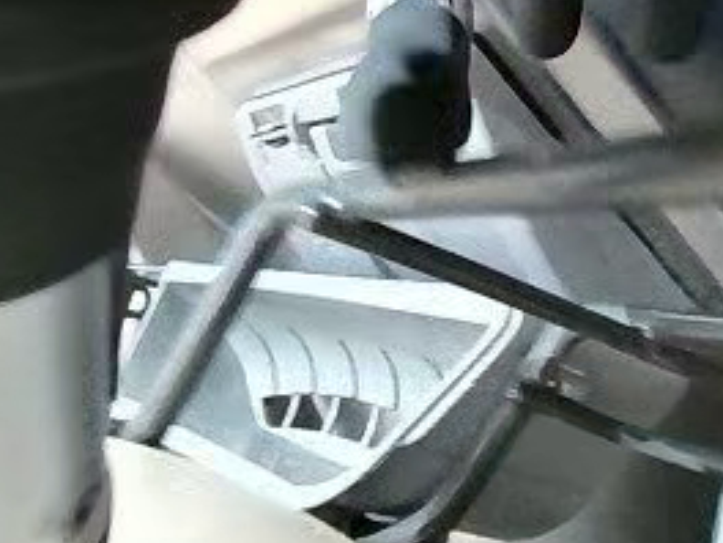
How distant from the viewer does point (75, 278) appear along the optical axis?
0.08 m

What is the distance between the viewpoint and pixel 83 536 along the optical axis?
0.10 metres

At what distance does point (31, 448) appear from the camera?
0.09m

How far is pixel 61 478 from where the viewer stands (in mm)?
90

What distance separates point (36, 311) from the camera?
7.6 centimetres
